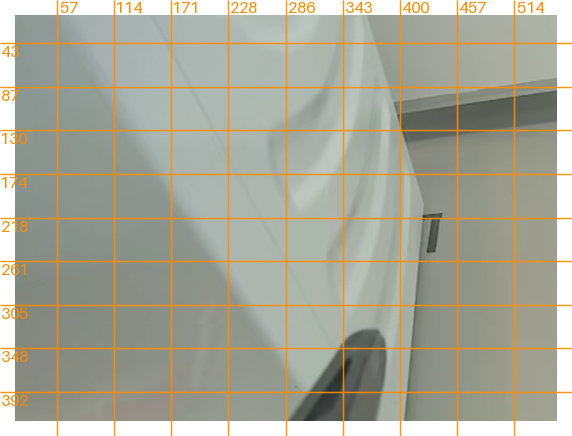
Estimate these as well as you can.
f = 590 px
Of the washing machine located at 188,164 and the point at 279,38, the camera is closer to the washing machine located at 188,164.
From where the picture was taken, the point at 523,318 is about 23.1 inches away.
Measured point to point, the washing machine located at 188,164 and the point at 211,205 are 0.9 inches apart.
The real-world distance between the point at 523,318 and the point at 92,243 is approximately 17.4 inches.
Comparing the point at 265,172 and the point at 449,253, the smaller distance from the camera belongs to the point at 265,172.
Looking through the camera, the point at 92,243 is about 11.9 inches away.
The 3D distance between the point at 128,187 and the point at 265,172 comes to 3.8 inches.
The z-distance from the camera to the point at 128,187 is 11.0 inches.
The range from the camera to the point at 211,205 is 11.9 inches.
